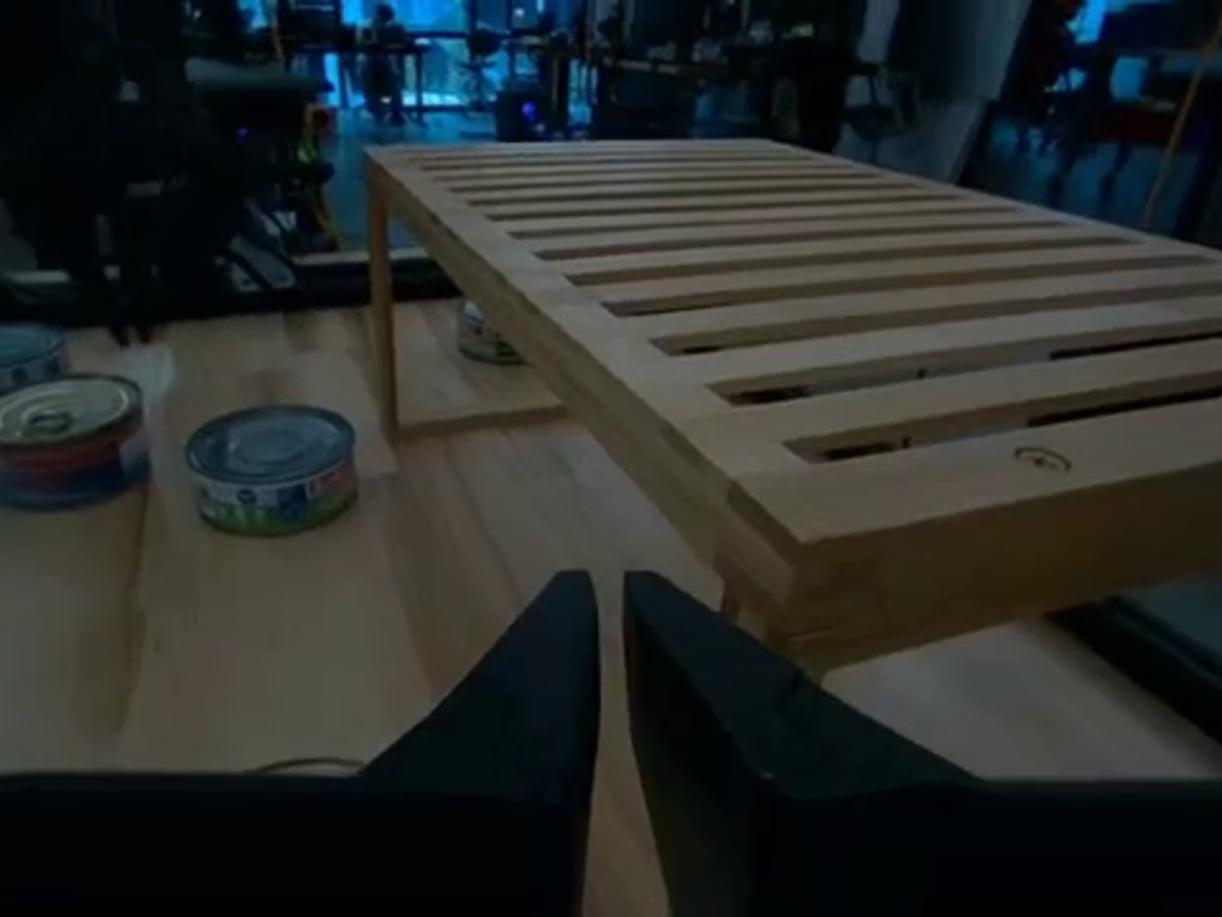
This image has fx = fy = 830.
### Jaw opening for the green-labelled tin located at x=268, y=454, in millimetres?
Roughly 80 millimetres.

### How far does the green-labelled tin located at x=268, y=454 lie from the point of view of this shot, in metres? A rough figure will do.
The green-labelled tin located at x=268, y=454 sits about 0.42 metres away.

